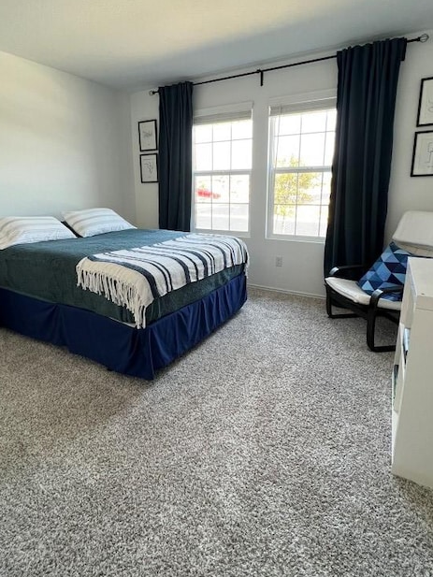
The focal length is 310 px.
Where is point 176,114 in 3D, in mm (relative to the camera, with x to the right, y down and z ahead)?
(-509, -2185, 3580)

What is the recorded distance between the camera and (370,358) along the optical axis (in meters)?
2.35

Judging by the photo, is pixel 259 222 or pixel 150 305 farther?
pixel 259 222

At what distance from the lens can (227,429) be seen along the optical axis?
1.70m

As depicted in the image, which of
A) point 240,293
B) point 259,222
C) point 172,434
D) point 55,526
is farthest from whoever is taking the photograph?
point 259,222

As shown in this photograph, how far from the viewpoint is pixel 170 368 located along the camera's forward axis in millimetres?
2203

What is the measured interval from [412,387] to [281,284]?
94.0 inches

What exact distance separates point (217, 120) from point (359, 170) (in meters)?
1.71

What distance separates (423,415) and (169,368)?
4.73 feet

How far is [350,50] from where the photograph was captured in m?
2.62

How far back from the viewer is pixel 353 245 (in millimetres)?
3038

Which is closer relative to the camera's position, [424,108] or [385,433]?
[385,433]

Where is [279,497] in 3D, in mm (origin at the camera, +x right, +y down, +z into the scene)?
(247, 834, 1368)

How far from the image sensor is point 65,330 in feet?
7.44

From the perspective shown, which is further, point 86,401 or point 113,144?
point 113,144

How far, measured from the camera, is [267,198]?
348cm

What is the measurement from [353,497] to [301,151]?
118 inches

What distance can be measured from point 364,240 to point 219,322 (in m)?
1.59

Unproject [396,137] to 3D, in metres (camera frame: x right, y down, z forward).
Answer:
(1.64, -1.40, 2.75)

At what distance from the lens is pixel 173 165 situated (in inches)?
148

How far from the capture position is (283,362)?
2.29 meters

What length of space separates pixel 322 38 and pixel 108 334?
3047mm

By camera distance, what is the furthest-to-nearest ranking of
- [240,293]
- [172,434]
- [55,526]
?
[240,293], [172,434], [55,526]
